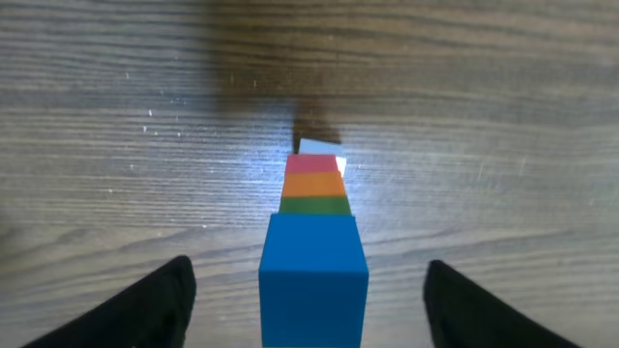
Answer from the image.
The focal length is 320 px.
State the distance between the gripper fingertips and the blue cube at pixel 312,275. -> around 1.4 cm
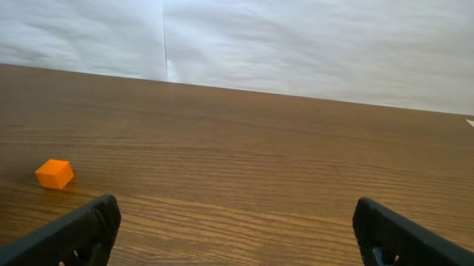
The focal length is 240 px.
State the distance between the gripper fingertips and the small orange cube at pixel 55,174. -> around 30.5 cm
